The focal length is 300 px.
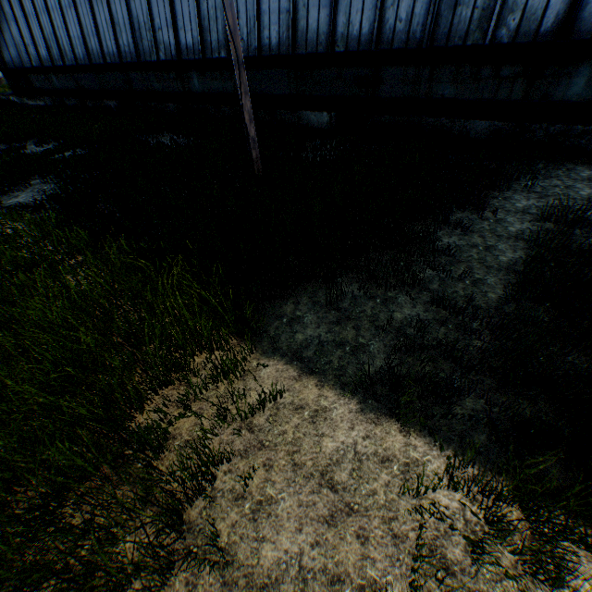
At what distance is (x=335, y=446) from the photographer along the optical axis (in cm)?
298

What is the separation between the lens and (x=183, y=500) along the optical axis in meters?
2.64

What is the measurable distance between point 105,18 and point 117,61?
1573mm

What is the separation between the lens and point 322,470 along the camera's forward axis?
284 cm

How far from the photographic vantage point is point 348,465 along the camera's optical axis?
9.34 feet

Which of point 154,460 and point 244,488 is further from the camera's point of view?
point 154,460

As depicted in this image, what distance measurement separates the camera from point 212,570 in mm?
2391

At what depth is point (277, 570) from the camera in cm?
236

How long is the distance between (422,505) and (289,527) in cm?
116

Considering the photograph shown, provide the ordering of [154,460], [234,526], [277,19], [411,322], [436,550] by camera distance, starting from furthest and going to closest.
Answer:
[277,19], [411,322], [154,460], [234,526], [436,550]

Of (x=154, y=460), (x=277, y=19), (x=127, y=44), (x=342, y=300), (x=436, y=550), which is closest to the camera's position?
(x=436, y=550)

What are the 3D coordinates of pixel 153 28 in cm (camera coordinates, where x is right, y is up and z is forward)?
(-605, 1133, 1252)

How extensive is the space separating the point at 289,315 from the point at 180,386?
5.60 feet

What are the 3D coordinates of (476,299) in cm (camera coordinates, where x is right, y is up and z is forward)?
(259, -5, 423)

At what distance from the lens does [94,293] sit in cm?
434

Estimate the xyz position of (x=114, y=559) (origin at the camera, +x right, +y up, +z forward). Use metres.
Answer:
(-1.44, -2.08, 2.34)

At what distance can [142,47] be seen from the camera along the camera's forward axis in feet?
43.7

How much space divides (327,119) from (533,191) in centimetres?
669

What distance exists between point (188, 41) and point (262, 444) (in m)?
15.2

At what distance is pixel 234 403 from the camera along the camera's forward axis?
122 inches

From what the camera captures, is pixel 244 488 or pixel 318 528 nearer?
pixel 318 528

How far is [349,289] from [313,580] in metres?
3.34

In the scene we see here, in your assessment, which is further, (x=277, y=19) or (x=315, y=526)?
(x=277, y=19)
